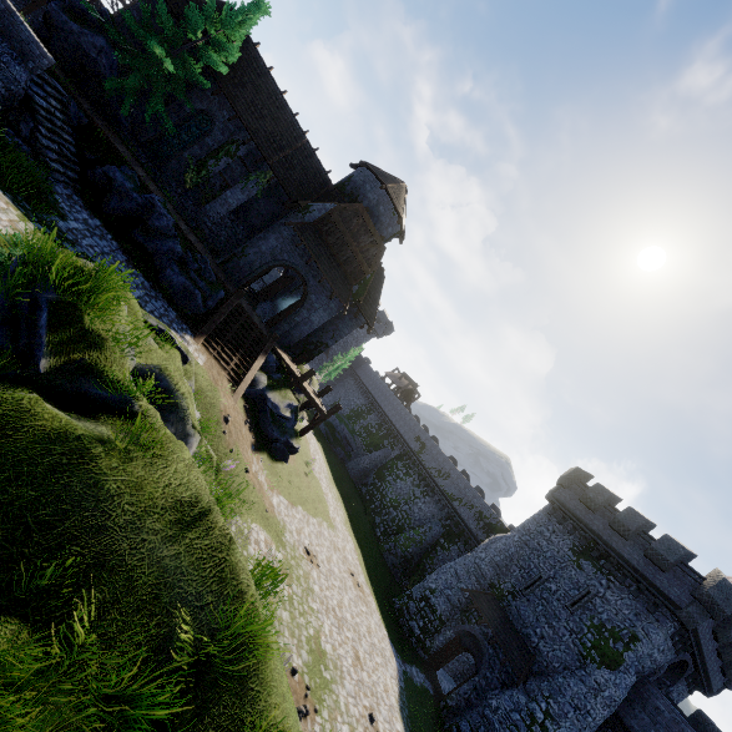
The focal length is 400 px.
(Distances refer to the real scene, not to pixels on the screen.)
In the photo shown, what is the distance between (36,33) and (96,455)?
2263cm

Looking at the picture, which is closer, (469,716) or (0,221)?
(0,221)

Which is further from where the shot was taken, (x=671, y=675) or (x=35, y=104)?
(x=671, y=675)

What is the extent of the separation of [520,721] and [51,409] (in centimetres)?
2636

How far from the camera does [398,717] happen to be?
16937 millimetres

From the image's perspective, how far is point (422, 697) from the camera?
71.8ft

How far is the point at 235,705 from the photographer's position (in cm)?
478

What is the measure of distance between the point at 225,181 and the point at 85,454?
2348cm

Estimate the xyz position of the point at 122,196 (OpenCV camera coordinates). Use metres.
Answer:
(-10.27, -7.16, 17.19)

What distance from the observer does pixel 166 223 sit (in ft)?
59.1

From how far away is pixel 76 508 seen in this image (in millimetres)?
4372

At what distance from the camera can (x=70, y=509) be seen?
14.2ft

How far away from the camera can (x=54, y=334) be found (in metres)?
5.91

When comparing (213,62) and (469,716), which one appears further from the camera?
(469,716)

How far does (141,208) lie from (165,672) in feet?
60.2

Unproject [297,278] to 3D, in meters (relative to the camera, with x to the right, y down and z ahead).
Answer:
(-6.09, -7.74, 35.71)

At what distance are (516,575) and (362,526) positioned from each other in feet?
42.8

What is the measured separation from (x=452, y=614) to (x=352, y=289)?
2279 cm

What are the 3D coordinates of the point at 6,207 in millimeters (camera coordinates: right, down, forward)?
(-9040, -3984, 10288)

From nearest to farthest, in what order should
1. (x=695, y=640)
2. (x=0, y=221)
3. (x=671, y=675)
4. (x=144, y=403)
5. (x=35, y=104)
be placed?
(x=144, y=403) → (x=0, y=221) → (x=35, y=104) → (x=695, y=640) → (x=671, y=675)

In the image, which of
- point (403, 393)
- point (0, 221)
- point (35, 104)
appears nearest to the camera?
point (0, 221)

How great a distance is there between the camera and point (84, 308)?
6505 mm

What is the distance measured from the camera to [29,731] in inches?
121
